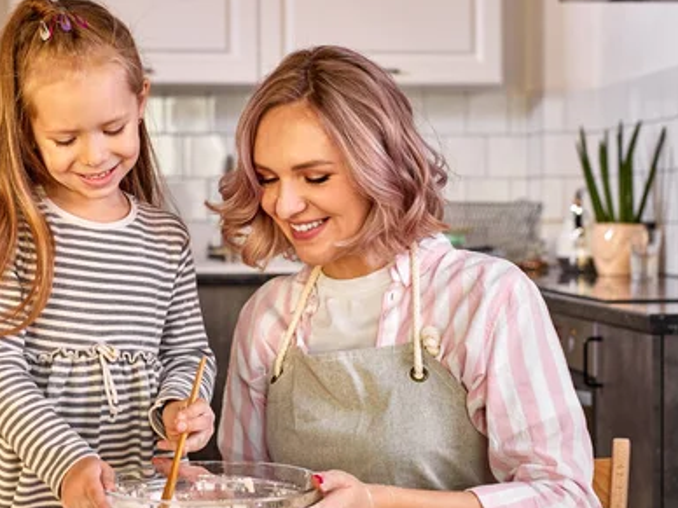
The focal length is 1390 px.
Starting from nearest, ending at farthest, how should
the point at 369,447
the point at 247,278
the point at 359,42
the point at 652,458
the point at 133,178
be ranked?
the point at 369,447, the point at 133,178, the point at 652,458, the point at 247,278, the point at 359,42

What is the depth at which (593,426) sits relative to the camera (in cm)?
330

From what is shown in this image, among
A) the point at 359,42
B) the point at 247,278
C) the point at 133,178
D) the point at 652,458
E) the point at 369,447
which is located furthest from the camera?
the point at 359,42

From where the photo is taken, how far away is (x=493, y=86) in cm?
529

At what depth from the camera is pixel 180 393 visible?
1707 millimetres

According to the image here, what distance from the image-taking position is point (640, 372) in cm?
297

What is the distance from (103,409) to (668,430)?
1.52 metres

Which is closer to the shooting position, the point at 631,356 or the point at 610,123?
the point at 631,356

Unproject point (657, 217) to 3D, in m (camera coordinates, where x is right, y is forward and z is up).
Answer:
(1.00, 4.37, 0.12)

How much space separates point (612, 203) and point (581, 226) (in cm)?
22

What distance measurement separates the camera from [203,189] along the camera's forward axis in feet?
18.0

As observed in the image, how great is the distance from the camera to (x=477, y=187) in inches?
220

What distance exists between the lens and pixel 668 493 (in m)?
2.91

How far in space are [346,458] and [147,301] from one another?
362 millimetres

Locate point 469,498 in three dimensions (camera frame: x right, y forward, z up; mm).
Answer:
(141, 1511, -265)

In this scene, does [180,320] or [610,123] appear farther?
[610,123]

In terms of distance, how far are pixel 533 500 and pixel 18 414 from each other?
1.90ft

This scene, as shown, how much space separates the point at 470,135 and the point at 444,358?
4008 mm

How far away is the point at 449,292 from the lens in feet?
5.51

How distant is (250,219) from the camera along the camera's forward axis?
5.68 ft

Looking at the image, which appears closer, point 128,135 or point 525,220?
point 128,135

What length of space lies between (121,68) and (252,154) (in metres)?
0.20

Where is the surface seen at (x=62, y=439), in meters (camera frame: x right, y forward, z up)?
(-0.30, 1.50, -0.20)
